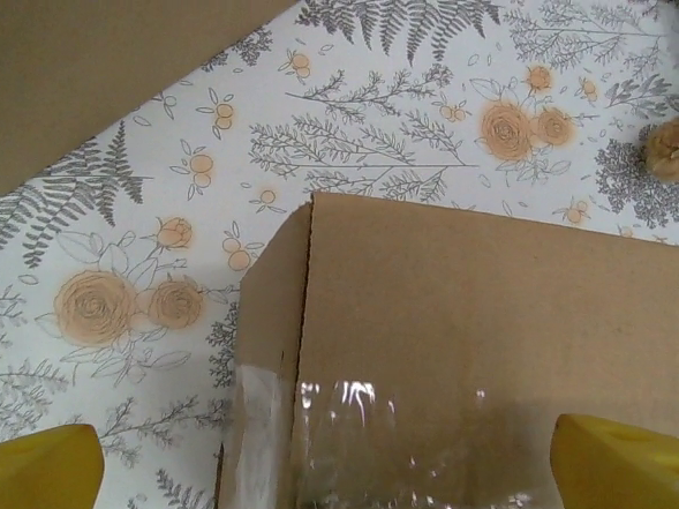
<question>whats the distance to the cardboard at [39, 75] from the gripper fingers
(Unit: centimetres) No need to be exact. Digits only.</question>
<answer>18</answer>
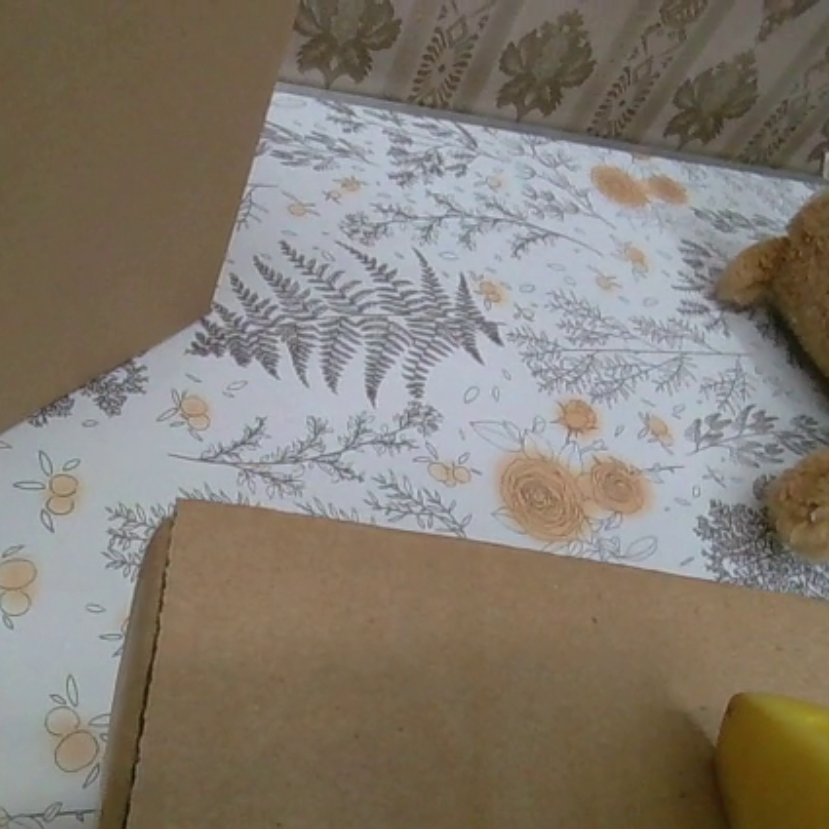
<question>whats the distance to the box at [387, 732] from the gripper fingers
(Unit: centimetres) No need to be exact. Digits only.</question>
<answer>1</answer>
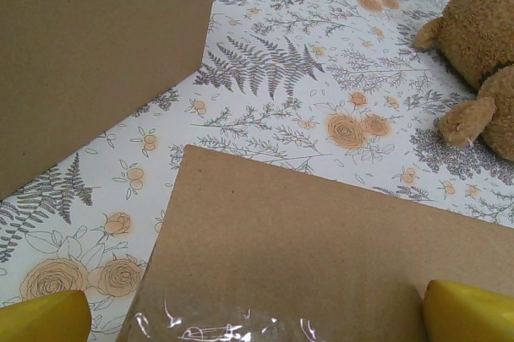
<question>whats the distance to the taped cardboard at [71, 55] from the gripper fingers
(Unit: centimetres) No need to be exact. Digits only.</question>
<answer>19</answer>
